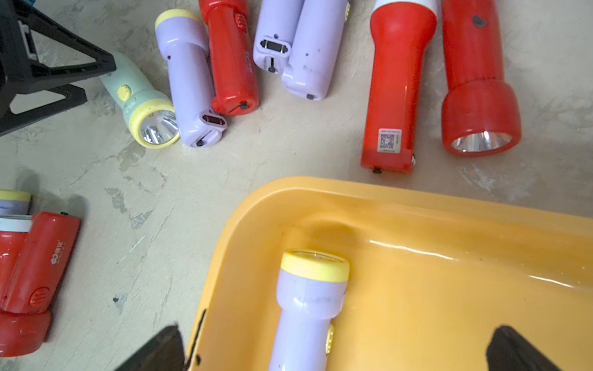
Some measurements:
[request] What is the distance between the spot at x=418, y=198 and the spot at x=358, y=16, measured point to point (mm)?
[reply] 186 mm
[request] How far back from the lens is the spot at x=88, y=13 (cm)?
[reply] 45.4 cm
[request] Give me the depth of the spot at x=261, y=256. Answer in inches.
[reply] 8.9 in
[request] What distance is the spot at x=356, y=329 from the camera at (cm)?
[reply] 22.0 cm
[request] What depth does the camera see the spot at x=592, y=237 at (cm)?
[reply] 11.6 cm
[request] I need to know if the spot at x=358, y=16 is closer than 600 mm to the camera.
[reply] Yes
